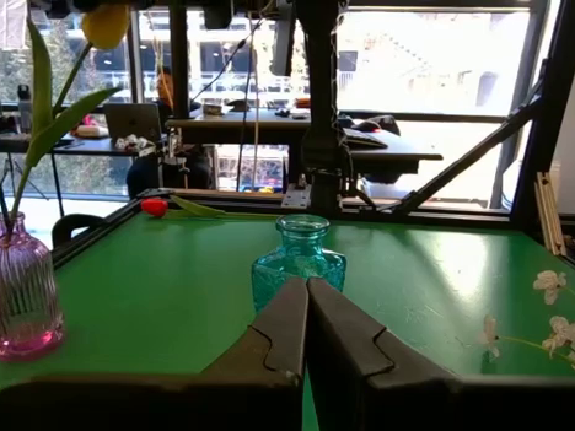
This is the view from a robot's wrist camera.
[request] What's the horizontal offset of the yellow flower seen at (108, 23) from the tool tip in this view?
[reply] It's 15.7 centimeters left.
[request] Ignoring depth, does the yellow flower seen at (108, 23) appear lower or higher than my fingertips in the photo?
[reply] The yellow flower seen at (108, 23) is higher in the photo.
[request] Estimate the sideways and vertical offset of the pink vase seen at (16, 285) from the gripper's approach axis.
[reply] Move 23.2 centimeters left and 11.1 centimeters down.
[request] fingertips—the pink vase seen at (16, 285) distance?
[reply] 33.1 centimeters.
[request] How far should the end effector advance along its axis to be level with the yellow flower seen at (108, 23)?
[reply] Looks like 30.1 centimeters.
